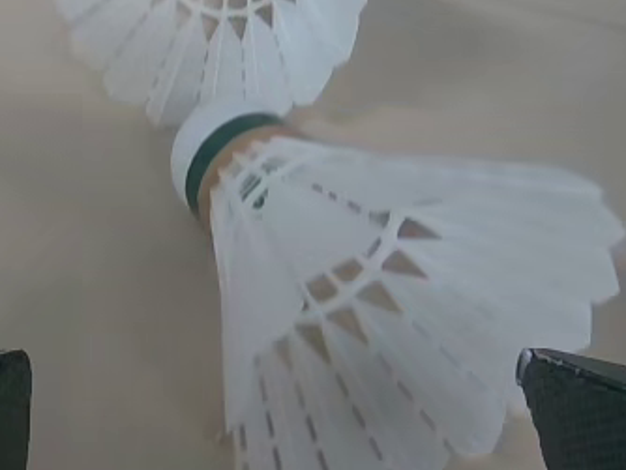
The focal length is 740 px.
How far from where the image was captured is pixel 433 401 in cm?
12.2

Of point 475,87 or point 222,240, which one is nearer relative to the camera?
point 222,240

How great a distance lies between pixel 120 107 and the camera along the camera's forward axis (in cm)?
17.7

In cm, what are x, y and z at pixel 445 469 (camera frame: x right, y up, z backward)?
(2.2, -3.9, -12.2)

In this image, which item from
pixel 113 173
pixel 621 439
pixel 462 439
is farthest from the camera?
pixel 113 173

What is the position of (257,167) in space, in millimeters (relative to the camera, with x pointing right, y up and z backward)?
(-11, 13, -144)

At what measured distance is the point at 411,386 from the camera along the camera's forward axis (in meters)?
0.12

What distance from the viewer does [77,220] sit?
0.15 metres

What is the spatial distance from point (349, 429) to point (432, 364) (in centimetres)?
1.8

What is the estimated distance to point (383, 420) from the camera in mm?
120

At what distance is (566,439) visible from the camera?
0.09m

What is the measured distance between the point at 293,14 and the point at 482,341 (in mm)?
96

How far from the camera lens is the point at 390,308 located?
131 millimetres

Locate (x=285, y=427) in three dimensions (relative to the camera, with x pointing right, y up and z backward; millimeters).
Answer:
(-4, -32, -118)

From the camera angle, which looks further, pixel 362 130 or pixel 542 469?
pixel 362 130

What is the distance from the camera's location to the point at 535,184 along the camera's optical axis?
143 millimetres

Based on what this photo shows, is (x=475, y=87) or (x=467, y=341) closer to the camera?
(x=467, y=341)

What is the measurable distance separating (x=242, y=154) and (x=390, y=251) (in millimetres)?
35

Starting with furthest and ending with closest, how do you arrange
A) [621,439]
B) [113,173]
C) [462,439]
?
[113,173] → [462,439] → [621,439]

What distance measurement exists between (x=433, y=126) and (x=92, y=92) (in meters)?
0.08

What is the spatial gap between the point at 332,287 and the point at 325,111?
0.199 feet

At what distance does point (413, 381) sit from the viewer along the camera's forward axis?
0.12m

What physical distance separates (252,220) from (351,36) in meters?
0.06
